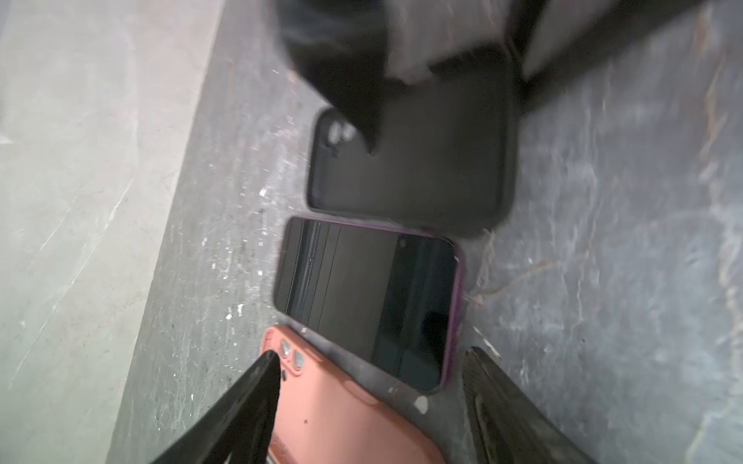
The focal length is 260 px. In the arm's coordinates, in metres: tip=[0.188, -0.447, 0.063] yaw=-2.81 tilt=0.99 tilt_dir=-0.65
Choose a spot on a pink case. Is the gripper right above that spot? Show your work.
Pink case: at (341, 414)
Going straight down, the gripper lands at: (427, 353)
Gap right in the image ≈ -0.061 m
Gap up in the image ≈ -0.037 m
Image right, in the arm's axes = (cos(yaw), sin(yaw)) = (cos(-2.81), sin(-2.81)) = (-0.946, -0.326)
Image up, in the arm's axes = (-sin(yaw), cos(yaw)) = (0.326, -0.946)
Move = gap right * image right + gap up * image up = -0.061 * (-0.946, -0.326) + (-0.037) * (0.326, -0.946) = (0.046, 0.055) m
Target = tip + move = (0.188, -0.447) + (0.046, 0.055) = (0.234, -0.392) m
Length of the move = sqrt(0.046^2 + 0.055^2) = 0.072 m
Lined up (within 0.02 m)? 0.072 >= 0.02, so no
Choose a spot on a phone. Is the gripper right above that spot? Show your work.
Phone: at (370, 301)
Going straight down, the gripper lands at: (427, 353)
Gap right in the image ≈ -0.037 m
Gap up in the image ≈ 0.023 m
Image right, in the arm's axes = (cos(yaw), sin(yaw)) = (cos(-2.81), sin(-2.81)) = (-0.946, -0.326)
Image up, in the arm's axes = (-sin(yaw), cos(yaw)) = (0.326, -0.946)
Move = gap right * image right + gap up * image up = -0.037 * (-0.946, -0.326) + 0.023 * (0.326, -0.946) = (0.042, -0.010) m
Target = tip + move = (0.188, -0.447) + (0.042, -0.010) = (0.230, -0.457) m
Length of the move = sqrt(0.042^2 + (-0.010)^2) = 0.043 m
Lined up (within 0.02 m)? 0.043 >= 0.02, so no
